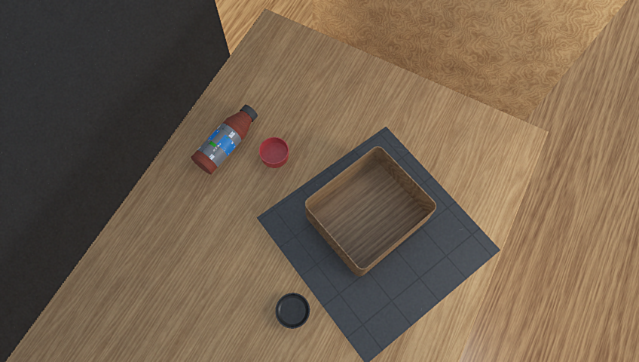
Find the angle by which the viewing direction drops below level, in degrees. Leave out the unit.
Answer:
68
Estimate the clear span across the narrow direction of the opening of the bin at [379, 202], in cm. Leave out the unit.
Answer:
13.6
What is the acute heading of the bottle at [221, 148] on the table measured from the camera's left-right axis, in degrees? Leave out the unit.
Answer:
54
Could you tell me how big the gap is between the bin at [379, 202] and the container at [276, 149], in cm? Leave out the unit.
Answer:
8.9
